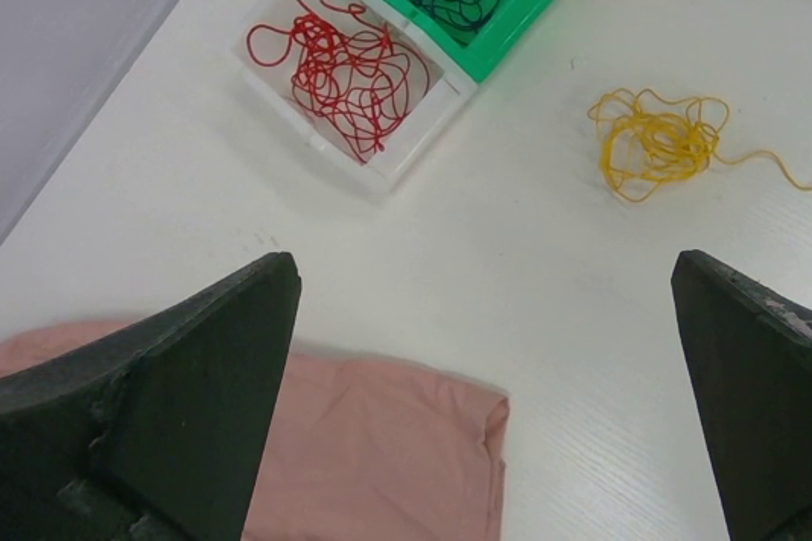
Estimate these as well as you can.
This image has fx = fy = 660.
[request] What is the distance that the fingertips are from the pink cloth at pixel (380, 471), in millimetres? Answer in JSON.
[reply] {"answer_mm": 407}
